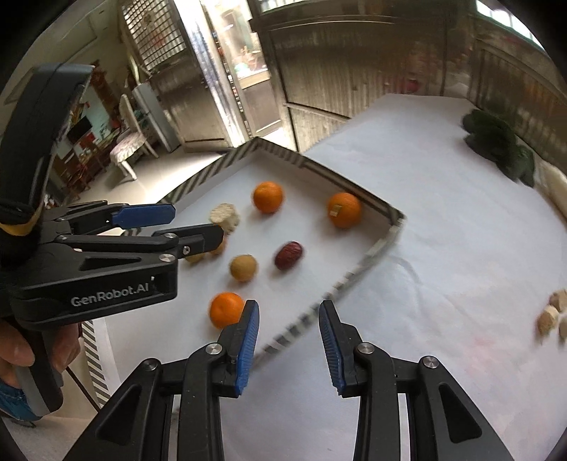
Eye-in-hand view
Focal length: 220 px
Of the spot at pixel (222,78) and the spot at pixel (133,133), the one in front from the camera's view is the spot at pixel (222,78).
Relative to the camera, the spot at pixel (347,116) sits at a depth of 0.714 m.
Looking through the camera, the spot at pixel (164,178) is about 1.894 m away.
